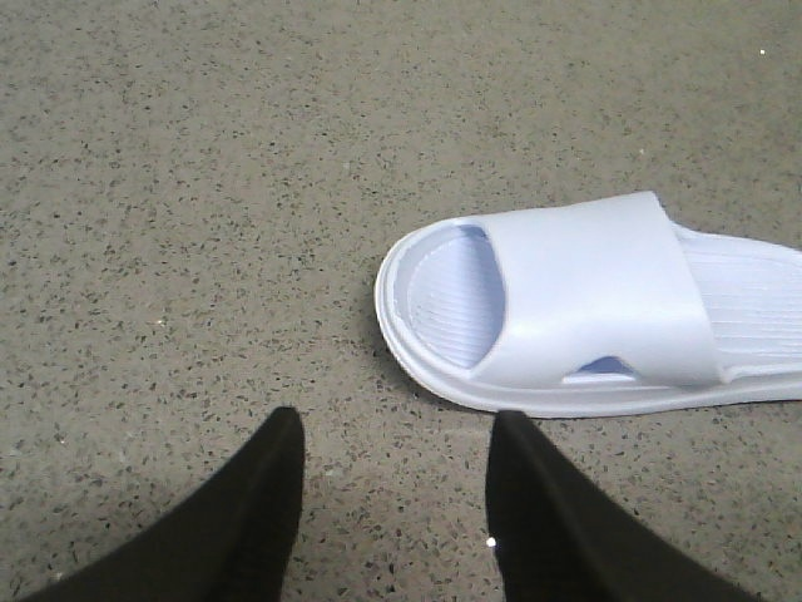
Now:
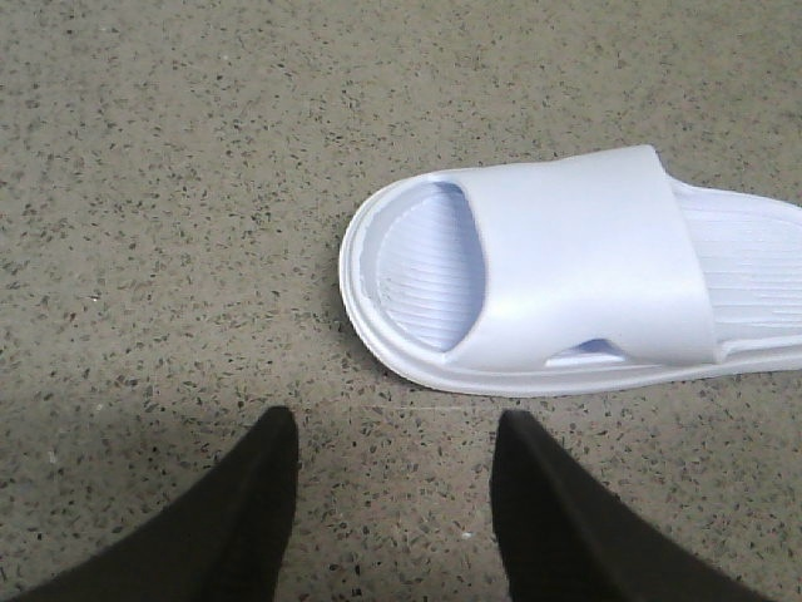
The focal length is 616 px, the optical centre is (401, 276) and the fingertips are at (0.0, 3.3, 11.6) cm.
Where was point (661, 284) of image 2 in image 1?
[664, 306]
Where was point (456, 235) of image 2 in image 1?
[479, 272]
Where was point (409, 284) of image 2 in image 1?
[437, 312]
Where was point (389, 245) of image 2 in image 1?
[419, 278]
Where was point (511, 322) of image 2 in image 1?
[529, 340]
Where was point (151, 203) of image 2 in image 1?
[212, 246]
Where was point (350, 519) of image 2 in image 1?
[384, 522]
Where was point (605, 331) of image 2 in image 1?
[616, 348]
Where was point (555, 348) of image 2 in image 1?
[570, 364]
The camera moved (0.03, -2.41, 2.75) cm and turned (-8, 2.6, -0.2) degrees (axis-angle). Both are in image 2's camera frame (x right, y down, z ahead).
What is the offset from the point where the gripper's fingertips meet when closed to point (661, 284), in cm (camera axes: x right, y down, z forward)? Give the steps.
Same point in image 1: (664, 306)
Lens distortion: small
Without the rotation = (664, 306) rotated by (8, -2.6, 0.2) degrees = (632, 221)
Disparity in y = 221 - 284 = -63 px
Pixels from centre = 221 - 276 = -55 px
Depth = (focal length · move down - pixels from centre · move ahead) / disparity = (616 · (-2.41) - (-55) · 2.75) / (-63) = (-1484.56 - (-151.25)) / (-63) = -1333.31 / (-63) = 21.2 cm
Right of the camera = (x - centre x) · depth / focal length = (661 - 401) · 21.2 / 616 = 8.9 cm
Down from the camera = (y - centre y) · depth / focal length = (284 - 276) · 21.2 / 616 = 0.3 cm
Offset = (right, down, depth) - fingertips = (8.9, 0.3, 21.2) - (0.0, 3.3, 11.6) = (8.9, -3.0, 9.6) cm
Between the fingers? no
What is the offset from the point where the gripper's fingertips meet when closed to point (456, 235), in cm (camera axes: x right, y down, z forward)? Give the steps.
Same point in image 1: (479, 272)
Lens distortion: small
Without the rotation = (479, 272) rotated by (8, -2.6, 0.2) degrees = (452, 186)
Disparity in y = 186 - 235 = -49 px
Pixels from centre = 186 - 276 = -90 px
Depth = (focal length · move down - pixels from centre · move ahead) / disparity = (616 · (-2.41) - (-90) · 2.75) / (-49) = (-1484.56 - (-247.5)) / (-49) = -1237.06 / (-49) = 25.2 cm
Right of the camera = (x - centre x) · depth / focal length = (456 - 401) · 25.2 / 616 = 2.2 cm
Down from the camera = (y - centre y) · depth / focal length = (235 - 276) · 25.2 / 616 = -1.7 cm
Offset = (right, down, depth) - fingertips = (2.2, -1.7, 25.2) - (0.0, 3.3, 11.6) = (2.2, -5.0, 13.6) cm
Between the fingers? no
